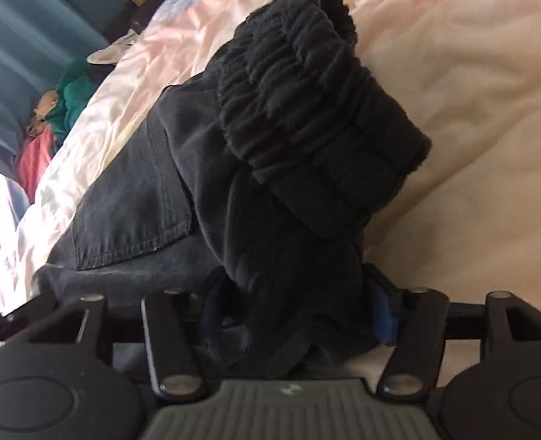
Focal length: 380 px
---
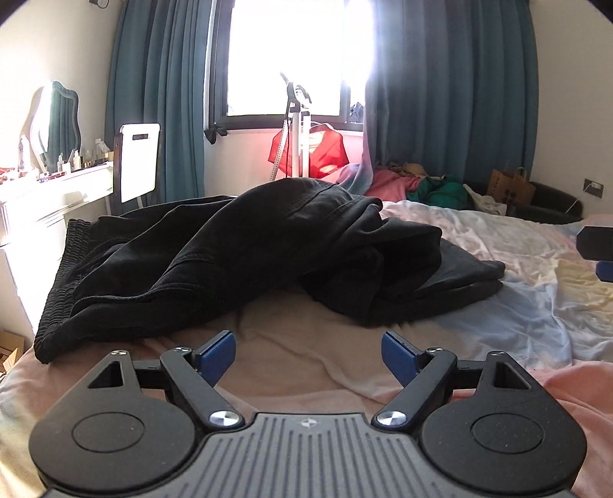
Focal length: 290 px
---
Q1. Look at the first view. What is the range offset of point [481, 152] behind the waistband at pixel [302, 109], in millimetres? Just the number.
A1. 51

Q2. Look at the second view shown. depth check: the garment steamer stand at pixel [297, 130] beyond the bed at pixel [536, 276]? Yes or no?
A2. Yes

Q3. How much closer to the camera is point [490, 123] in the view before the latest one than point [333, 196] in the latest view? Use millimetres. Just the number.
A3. 199

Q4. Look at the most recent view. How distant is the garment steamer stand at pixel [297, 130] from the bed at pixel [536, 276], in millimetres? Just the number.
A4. 1065

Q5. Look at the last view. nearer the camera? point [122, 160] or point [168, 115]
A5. point [122, 160]

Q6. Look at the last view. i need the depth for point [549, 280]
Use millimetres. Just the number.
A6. 435

